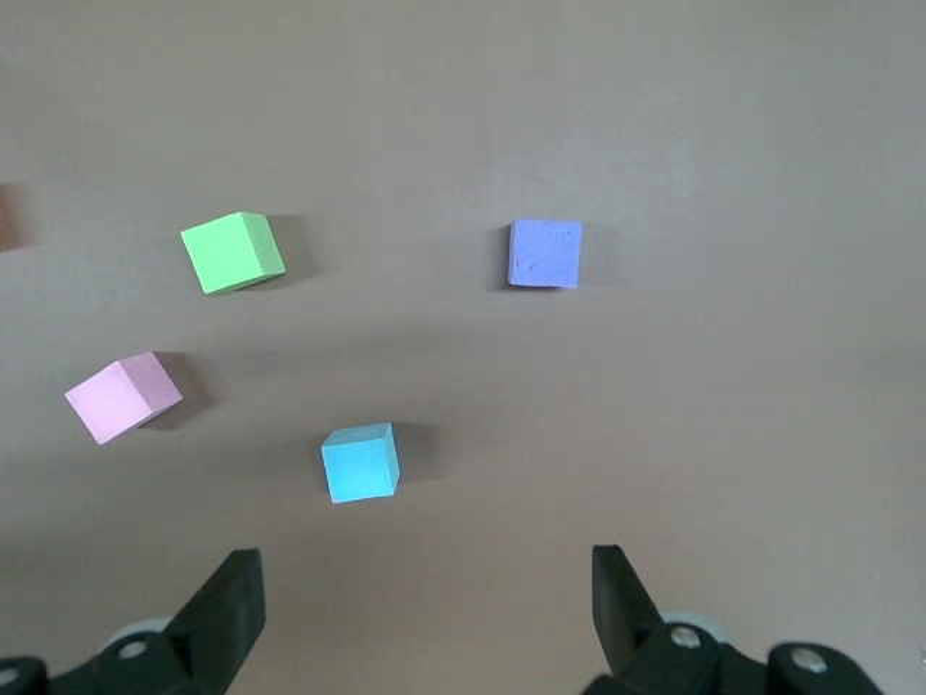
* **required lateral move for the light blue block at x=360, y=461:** left
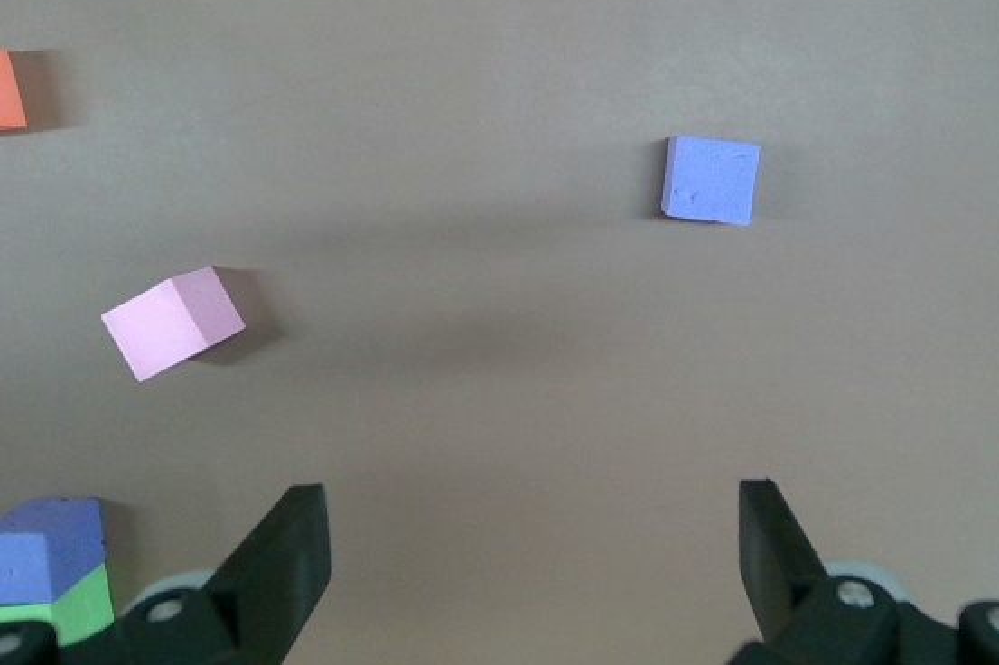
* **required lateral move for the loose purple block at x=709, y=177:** right
